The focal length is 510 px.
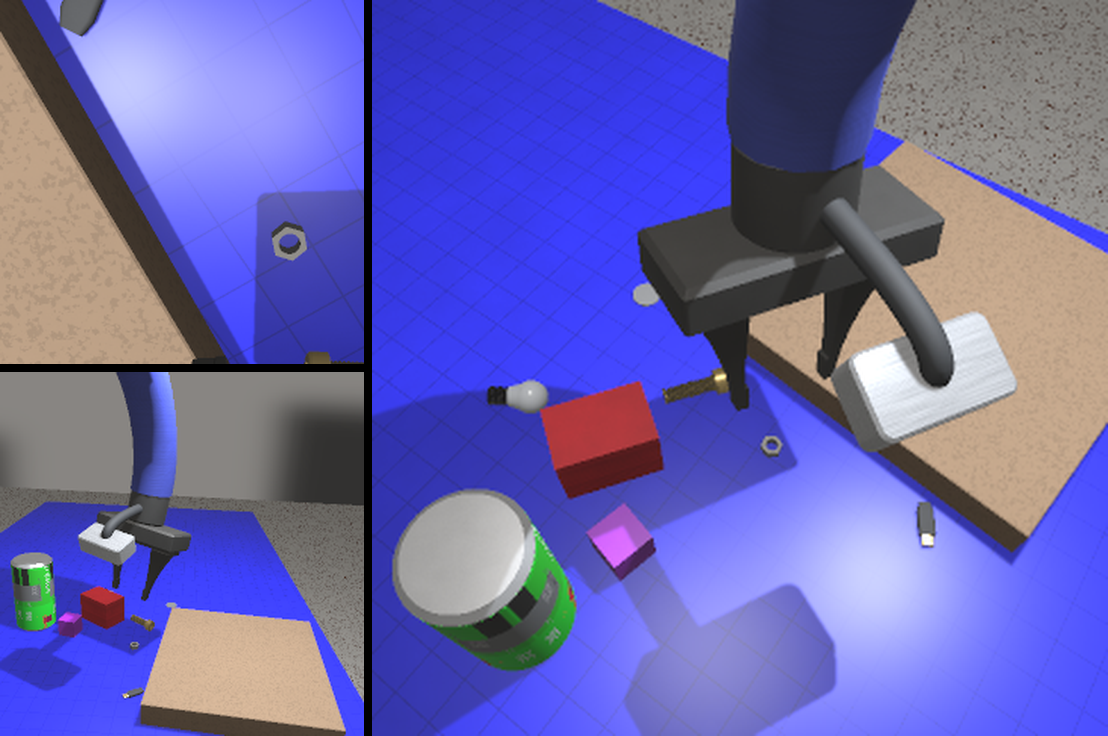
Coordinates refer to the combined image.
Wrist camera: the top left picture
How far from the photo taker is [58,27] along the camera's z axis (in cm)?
19.1

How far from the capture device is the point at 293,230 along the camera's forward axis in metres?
0.193

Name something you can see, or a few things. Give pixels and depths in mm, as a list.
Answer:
- nut (289, 250): 199 mm

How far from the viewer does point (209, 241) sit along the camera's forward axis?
0.205 metres

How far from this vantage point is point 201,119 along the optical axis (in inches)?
7.59

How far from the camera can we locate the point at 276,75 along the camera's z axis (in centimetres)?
18.5

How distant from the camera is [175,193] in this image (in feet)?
0.662

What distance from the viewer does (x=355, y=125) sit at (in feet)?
0.609

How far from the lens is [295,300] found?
0.208 meters

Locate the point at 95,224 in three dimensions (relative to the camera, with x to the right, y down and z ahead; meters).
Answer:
(-0.027, 0.014, 0.175)
